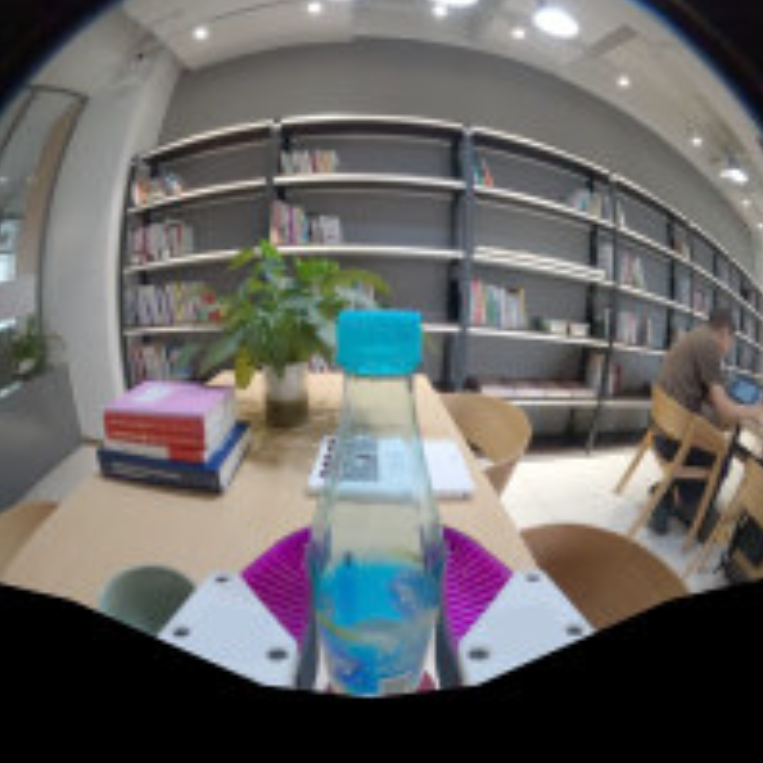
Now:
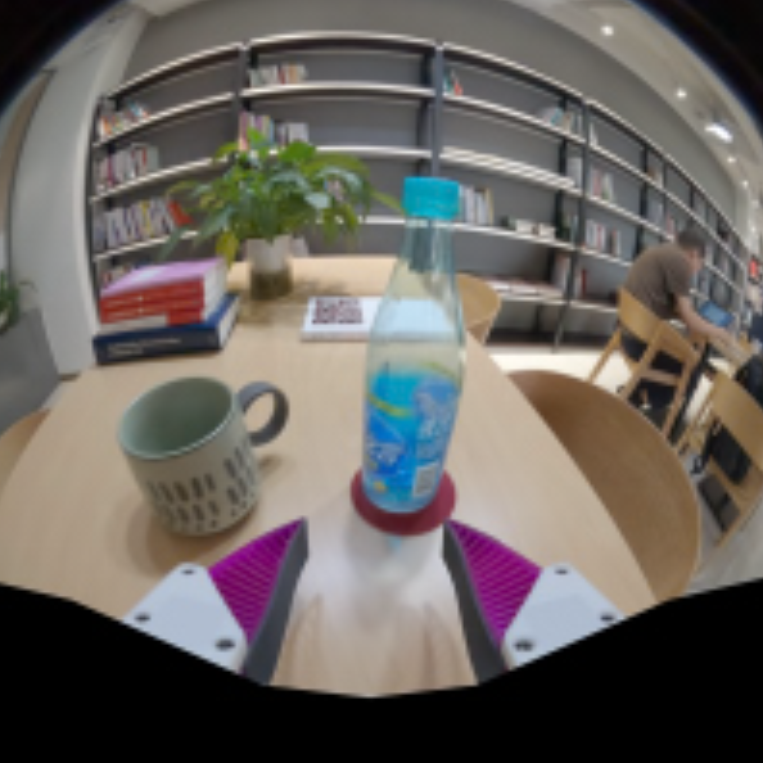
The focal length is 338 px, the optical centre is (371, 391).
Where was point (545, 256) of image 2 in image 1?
[578, 355]
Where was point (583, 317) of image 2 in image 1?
[617, 415]
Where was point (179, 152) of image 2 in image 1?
[213, 236]
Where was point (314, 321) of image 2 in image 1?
[321, 472]
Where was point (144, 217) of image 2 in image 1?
[176, 300]
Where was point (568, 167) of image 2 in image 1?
[599, 256]
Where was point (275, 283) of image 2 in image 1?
[291, 411]
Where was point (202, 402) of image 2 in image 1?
[179, 590]
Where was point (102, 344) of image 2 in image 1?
[106, 459]
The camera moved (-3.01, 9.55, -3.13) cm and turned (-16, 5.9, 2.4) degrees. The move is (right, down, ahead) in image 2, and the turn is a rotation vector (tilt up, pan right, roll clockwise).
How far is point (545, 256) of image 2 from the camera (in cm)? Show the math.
Match in image 1: (578, 355)
Lens distortion: too large to triangulate
Depth by eye: about 213.3 cm
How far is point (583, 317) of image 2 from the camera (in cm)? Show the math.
Match in image 1: (617, 415)
Lens distortion: too large to triangulate
Depth by eye: about 246.9 cm
